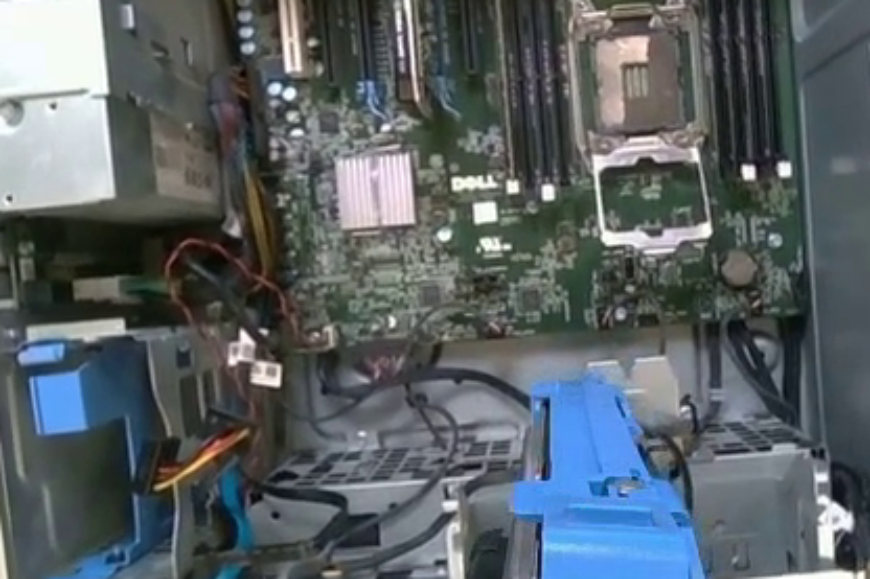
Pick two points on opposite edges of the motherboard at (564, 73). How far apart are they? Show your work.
Physical size ≈ 31.5 cm
Endpoints: (253, 98), (789, 56)
Size in the image = √((789 - 253)² + (98 - 56)²) = 538 px
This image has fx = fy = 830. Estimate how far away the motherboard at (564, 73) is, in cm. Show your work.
Distance = focal length × physical size / size in the image = 830 × 31.5 / 538 = 48.6 cm
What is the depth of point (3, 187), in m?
0.347
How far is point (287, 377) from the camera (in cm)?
51.1
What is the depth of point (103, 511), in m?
0.421
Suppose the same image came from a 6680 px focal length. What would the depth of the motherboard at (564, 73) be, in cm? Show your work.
Distance = focal length × physical size / size in the image = 6680 × 31.5 / 538 = 391.1 cm
